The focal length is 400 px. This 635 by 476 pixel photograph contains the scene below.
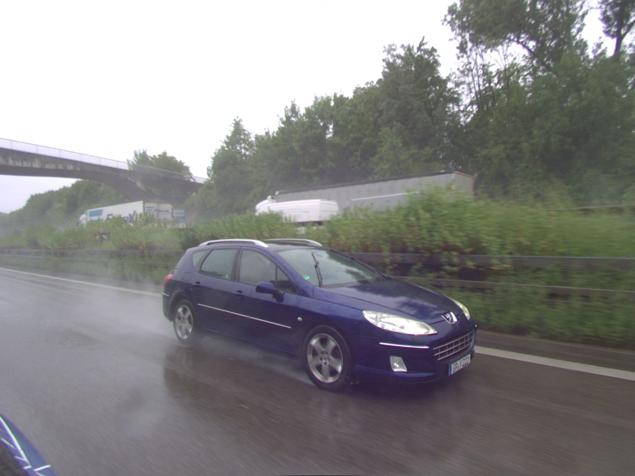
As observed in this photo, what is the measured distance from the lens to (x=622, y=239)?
561 cm

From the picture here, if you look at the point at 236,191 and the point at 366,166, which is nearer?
the point at 366,166

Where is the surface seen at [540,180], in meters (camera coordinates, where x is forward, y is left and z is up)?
(27.51, -15.65, 3.94)

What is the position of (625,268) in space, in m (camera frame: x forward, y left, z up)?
(5.30, -4.17, -0.41)

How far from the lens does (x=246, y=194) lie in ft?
178

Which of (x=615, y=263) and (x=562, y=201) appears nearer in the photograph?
(x=615, y=263)

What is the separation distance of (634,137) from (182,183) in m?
56.5

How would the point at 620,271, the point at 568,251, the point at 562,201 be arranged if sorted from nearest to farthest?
the point at 620,271, the point at 568,251, the point at 562,201

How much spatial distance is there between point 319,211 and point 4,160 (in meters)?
38.3

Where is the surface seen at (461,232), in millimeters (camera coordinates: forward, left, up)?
(6804, -2486, 92)

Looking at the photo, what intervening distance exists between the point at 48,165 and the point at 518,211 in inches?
2006

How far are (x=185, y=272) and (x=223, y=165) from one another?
5064 cm

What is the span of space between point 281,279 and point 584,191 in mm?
27231

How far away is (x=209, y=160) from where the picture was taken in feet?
195

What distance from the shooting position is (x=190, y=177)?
7890cm

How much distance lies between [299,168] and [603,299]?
40.5 meters

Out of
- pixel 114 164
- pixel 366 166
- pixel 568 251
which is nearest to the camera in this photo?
pixel 568 251

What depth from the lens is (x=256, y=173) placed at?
1906 inches

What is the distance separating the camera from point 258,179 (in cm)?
4794

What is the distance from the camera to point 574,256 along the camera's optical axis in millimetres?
5980

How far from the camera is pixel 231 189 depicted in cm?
5341

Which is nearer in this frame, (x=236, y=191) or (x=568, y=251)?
(x=568, y=251)

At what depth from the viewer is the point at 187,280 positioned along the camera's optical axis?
18.3 ft
